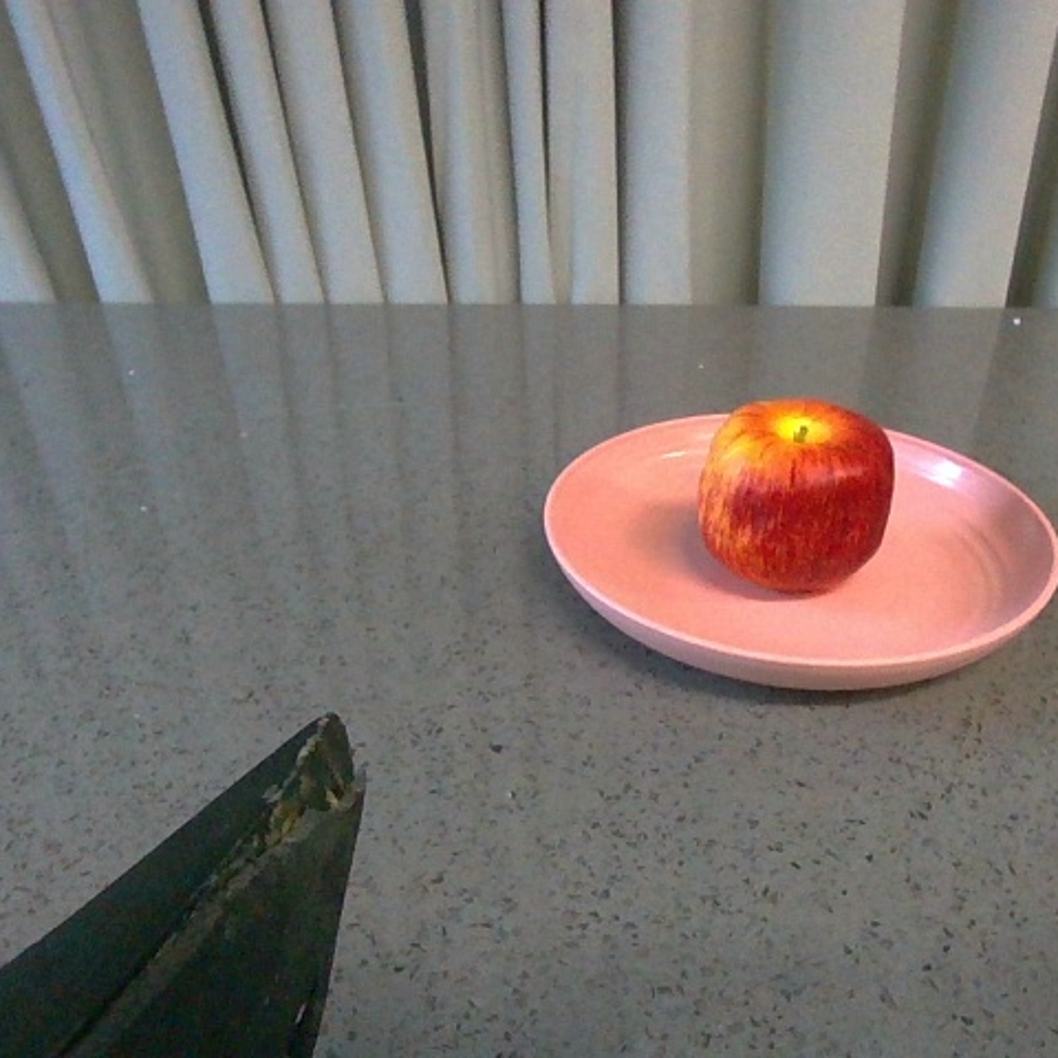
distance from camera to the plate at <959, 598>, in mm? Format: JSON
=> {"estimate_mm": 329}
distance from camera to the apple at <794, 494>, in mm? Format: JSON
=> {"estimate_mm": 295}
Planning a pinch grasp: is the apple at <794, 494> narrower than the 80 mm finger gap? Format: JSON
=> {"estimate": true}
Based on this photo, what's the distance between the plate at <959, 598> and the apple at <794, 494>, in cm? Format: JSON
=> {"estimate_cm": 8.5}
